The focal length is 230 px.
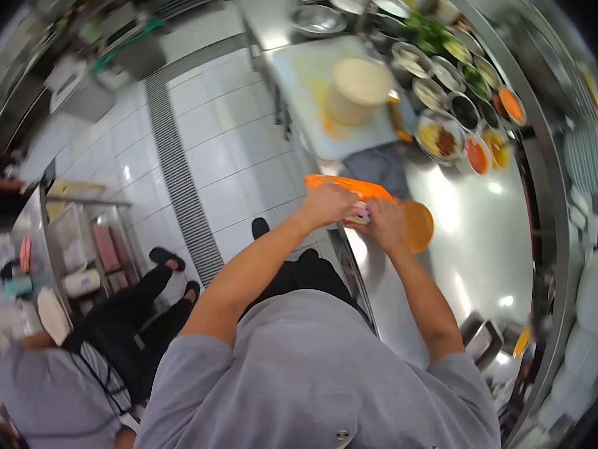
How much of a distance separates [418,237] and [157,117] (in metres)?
1.819

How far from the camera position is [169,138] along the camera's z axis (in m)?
1.414

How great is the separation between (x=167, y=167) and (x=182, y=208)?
0.331 meters

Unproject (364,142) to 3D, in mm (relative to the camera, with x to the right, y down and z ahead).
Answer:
(181, -225, 585)

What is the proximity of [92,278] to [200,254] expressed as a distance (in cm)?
76.5

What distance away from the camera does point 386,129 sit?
57.7 cm

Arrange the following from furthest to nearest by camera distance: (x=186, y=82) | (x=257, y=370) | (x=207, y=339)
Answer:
(x=186, y=82) → (x=207, y=339) → (x=257, y=370)

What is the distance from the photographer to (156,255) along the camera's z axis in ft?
4.420

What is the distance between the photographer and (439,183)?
5.140 feet

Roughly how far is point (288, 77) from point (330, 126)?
7.59 inches

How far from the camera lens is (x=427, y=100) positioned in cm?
53.6

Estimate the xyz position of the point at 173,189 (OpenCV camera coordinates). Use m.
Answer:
(-0.868, -0.255, 1.415)

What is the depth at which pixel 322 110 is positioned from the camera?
0.557 meters

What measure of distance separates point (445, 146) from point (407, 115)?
145 millimetres

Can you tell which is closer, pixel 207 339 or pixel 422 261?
pixel 207 339

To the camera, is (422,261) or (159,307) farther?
(159,307)

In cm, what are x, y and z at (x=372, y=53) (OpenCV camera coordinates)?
(24.0, -54.8, 55.6)

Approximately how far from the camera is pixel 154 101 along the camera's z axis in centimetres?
136.4

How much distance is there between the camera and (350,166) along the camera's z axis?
1.927 feet

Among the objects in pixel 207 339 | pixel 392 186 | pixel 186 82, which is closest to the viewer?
pixel 207 339

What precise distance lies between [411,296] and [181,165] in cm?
156.5

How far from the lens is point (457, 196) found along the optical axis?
1569mm

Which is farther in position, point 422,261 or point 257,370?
point 422,261
